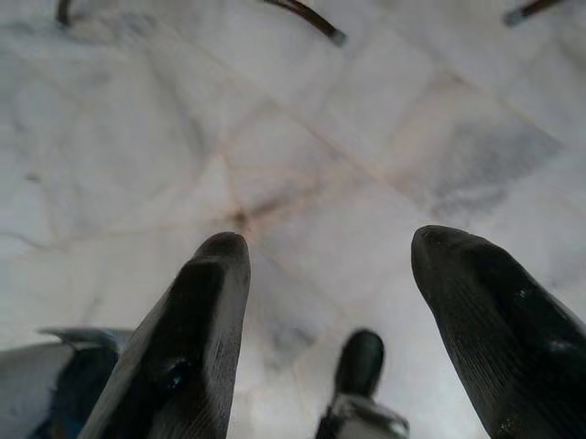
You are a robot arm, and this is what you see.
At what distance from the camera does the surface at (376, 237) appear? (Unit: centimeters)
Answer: 66.3 cm
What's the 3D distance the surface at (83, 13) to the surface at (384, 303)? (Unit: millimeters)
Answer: 925 mm
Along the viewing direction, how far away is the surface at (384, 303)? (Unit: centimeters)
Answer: 63.8 cm
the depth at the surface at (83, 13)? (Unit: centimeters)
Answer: 86.1 cm
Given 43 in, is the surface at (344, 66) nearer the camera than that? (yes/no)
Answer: Yes
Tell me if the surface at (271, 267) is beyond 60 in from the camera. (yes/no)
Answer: No
